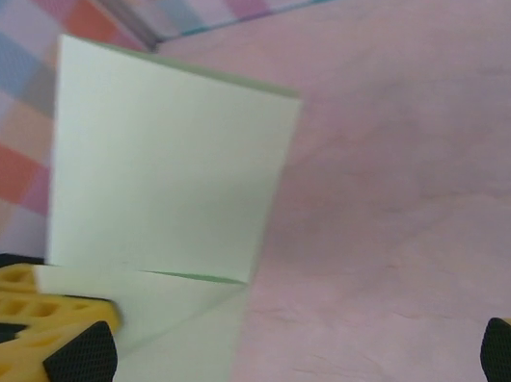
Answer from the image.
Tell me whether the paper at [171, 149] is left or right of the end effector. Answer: Left.
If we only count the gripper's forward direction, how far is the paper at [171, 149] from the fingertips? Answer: About 8.3 centimeters.
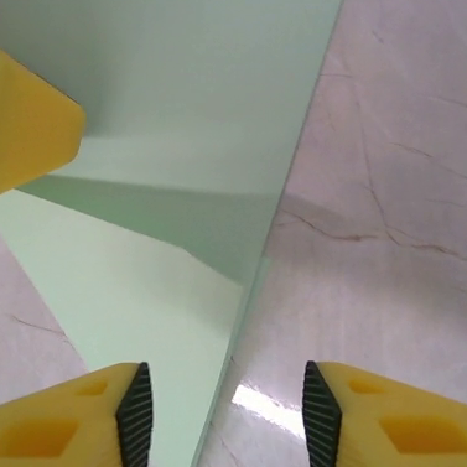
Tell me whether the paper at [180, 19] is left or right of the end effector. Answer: Left.
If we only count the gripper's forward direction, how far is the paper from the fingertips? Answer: About 10.9 centimeters.
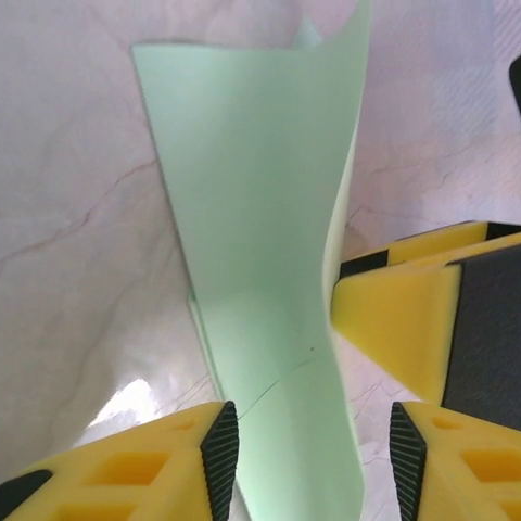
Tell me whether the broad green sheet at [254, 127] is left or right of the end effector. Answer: Left.
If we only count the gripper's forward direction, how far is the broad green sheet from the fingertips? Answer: About 6.2 centimeters.
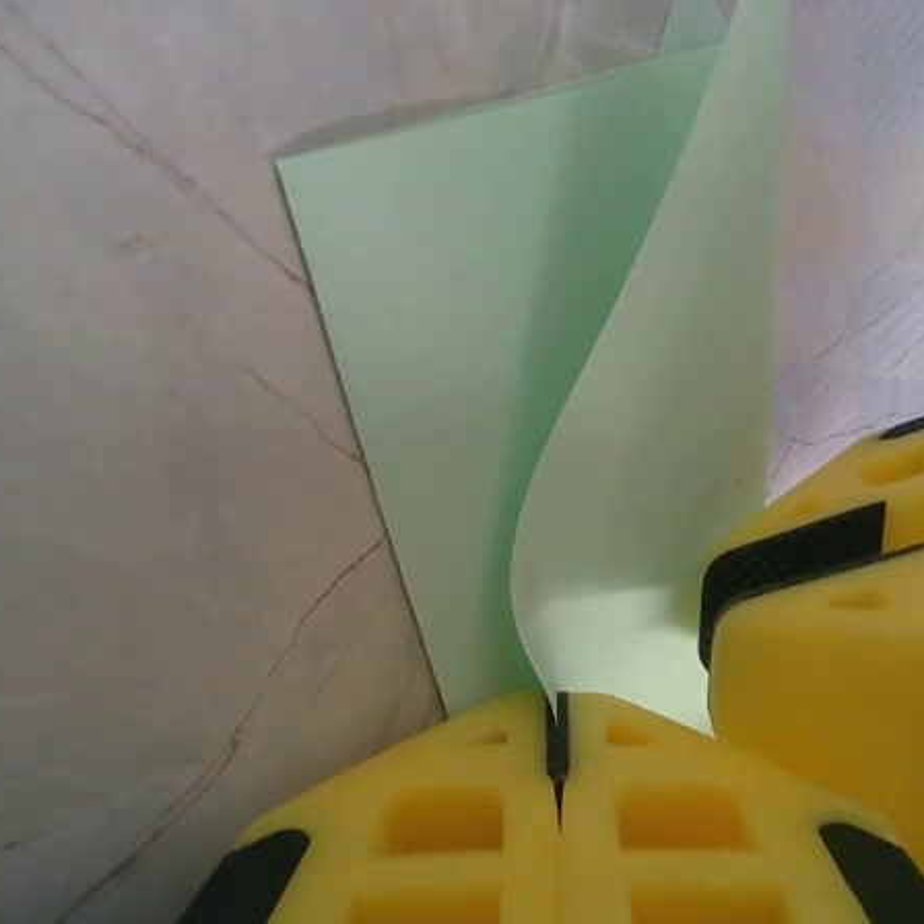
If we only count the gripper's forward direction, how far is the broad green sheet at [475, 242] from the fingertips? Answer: About 1.2 centimeters.
